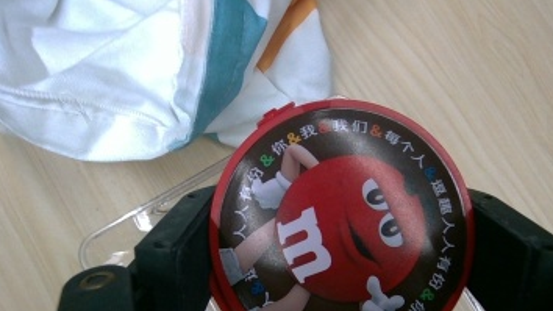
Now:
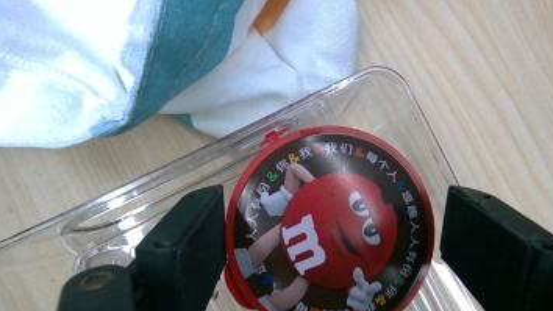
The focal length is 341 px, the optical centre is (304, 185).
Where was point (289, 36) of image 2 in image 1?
[282, 73]
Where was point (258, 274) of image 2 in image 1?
moved
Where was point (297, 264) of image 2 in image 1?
moved
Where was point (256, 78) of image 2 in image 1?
[262, 104]
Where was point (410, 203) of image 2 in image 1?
moved
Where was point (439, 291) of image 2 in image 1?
hidden
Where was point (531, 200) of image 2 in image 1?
[474, 176]
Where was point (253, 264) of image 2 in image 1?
moved
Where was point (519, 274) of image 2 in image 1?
on the gripper
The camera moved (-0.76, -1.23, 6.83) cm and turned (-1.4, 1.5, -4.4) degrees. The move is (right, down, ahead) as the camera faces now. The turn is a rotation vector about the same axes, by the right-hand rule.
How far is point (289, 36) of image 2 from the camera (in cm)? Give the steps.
Match in image 1: (282, 73)
Lens distortion: small
With the camera's turn undone = (282, 73) rotated by (1.4, -1.5, 4.4) degrees = (282, 62)
Parallax in y = 62 − 36 = 26 px
Pixels from centre = 62 − 185 = -123 px
Depth = (focal length × move down − pixels from centre × move ahead) / parallax = (341 × (-1.23) − (-123) × 6.83) / 26 = (-419.43 − (-840.09)) / 26 = 420.66 / 26 = 16.2 cm
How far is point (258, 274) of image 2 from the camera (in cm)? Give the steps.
Match in image 1: it moved, so can't triangulate
Depth by eye ≈ 8.3 cm
